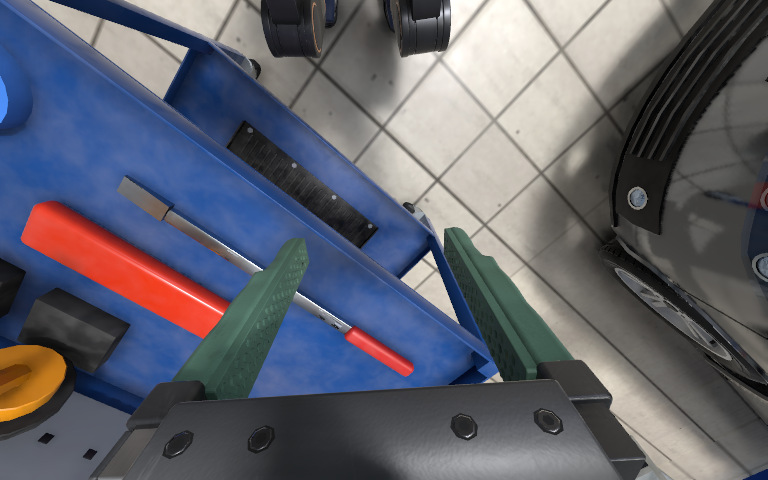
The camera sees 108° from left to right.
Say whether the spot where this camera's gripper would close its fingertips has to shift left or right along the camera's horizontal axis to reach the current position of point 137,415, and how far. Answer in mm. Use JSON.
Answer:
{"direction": "left", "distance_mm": 52}

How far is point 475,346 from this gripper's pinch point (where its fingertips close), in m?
0.357

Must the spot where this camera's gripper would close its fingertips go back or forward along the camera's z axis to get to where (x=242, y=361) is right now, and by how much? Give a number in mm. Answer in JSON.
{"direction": "back", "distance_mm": 80}

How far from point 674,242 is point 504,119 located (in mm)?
653

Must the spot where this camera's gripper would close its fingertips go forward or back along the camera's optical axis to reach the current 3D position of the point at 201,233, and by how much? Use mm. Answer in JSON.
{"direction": "forward", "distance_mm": 209}

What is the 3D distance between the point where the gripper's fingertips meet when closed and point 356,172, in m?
0.721

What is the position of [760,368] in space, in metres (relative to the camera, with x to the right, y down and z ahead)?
(0.989, 0.337, 0.742)

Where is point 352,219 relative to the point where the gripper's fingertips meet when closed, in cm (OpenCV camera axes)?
(-9.6, -6.9, 74.3)

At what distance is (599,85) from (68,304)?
1.554m

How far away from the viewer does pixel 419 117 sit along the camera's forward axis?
3.527 ft

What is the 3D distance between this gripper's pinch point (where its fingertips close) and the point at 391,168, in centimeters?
102.7

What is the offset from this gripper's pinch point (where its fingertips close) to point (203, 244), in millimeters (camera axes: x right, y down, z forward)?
(-240, 3, 217)

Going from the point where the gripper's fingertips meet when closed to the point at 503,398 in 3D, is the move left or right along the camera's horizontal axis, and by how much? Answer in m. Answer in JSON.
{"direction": "right", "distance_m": 0.029}

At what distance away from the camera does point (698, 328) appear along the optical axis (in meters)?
1.056

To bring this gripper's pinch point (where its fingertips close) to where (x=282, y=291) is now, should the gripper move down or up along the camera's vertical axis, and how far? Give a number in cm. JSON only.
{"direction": "down", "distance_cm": 1.9}

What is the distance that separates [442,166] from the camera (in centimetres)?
115.2

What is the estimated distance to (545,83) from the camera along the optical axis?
1.036 m

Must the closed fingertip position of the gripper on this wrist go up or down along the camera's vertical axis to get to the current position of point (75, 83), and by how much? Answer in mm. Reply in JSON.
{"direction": "up", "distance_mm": 177}

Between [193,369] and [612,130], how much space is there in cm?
147.5

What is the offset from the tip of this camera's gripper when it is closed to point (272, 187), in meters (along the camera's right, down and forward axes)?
(-0.136, -0.070, 0.189)
